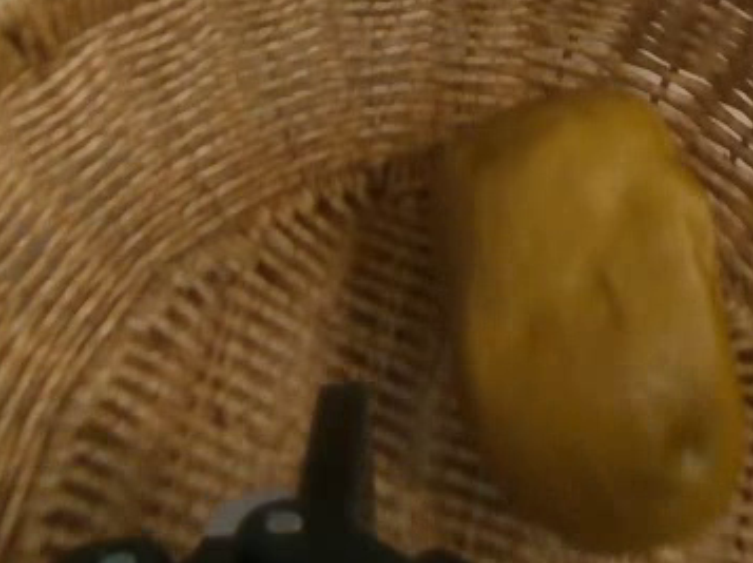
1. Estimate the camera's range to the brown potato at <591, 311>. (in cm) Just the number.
25.2
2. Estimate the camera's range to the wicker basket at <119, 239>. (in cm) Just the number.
27.4
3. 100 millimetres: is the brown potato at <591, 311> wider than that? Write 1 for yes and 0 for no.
0
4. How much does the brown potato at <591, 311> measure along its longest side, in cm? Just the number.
9.7
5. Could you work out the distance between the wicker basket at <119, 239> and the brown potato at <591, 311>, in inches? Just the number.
4.0
